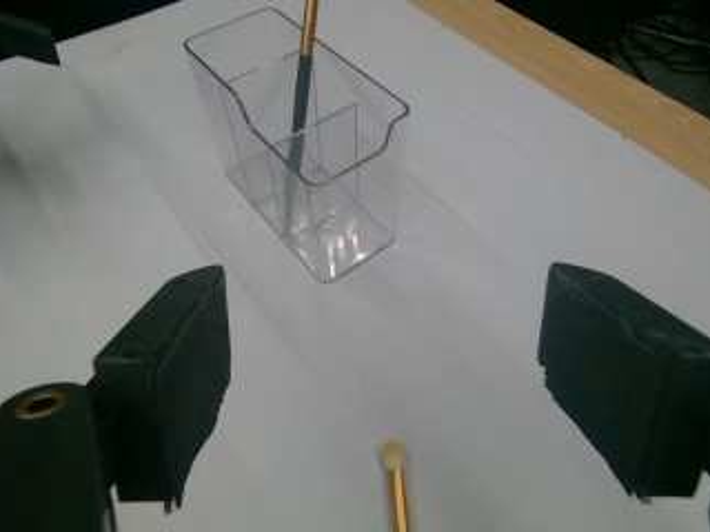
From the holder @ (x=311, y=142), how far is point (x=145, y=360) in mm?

211

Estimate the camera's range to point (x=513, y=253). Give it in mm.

310

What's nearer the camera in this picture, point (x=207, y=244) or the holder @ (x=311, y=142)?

holder @ (x=311, y=142)

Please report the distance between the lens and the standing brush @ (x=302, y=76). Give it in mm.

270

